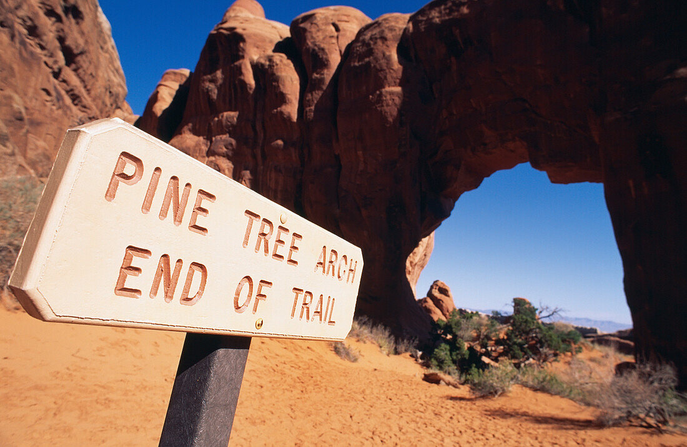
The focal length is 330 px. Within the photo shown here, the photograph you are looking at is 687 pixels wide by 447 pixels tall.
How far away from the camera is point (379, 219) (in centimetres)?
1189

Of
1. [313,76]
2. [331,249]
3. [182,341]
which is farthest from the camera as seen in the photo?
[313,76]

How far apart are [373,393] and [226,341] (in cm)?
489

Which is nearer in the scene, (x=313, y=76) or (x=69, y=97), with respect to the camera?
(x=69, y=97)

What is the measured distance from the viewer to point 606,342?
1789 cm

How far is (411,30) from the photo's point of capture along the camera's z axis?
11781 mm

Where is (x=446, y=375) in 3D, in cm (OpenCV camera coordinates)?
(248, 363, 797)

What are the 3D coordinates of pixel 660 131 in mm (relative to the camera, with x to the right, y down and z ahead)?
(6381, -1848, 6699)

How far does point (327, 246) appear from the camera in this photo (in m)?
1.49

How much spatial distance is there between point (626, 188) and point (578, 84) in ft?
9.99

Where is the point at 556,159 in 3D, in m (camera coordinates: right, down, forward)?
(6.39, -1.91, 9.98)

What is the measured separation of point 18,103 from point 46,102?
130 centimetres

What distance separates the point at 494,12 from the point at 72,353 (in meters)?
12.2

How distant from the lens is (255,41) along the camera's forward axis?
15.4m

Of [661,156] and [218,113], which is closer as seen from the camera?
[661,156]

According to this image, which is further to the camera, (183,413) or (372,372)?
(372,372)

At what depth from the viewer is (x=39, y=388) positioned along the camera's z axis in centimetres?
315

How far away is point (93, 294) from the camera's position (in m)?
0.73

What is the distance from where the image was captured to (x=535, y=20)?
894 centimetres

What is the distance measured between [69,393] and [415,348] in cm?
927

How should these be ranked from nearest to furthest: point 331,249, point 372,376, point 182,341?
point 331,249, point 182,341, point 372,376

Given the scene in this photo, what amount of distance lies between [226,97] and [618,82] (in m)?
14.0

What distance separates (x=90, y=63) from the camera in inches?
442
